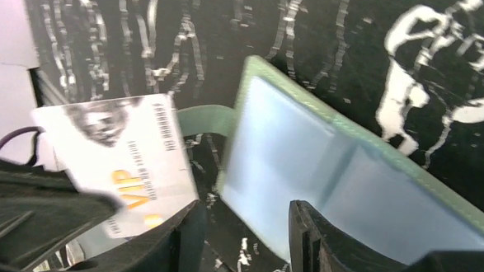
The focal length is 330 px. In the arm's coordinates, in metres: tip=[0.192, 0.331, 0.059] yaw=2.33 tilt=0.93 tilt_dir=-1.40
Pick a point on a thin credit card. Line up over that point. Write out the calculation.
Thin credit card: at (119, 148)
Going straight down, the gripper lands at: (296, 182)
Error right in the image ≈ -0.040 m
Error up in the image ≈ 0.026 m
Image right, in the arm's axes = (cos(yaw), sin(yaw)) = (cos(2.33), sin(2.33)) = (-0.688, 0.725)
Image up, in the arm's axes = (-sin(yaw), cos(yaw)) = (-0.725, -0.688)
Move = error right × image right + error up × image up = -0.040 × (-0.688, 0.725) + 0.026 × (-0.725, -0.688) = (0.009, -0.047) m
Target = tip + move = (0.192, 0.331) + (0.009, -0.047) = (0.201, 0.284) m
Distance to move = √(0.009² + (-0.047)²) = 0.048 m
Lined up already (within 0.02 m)? 0.048 ≥ 0.02, so no
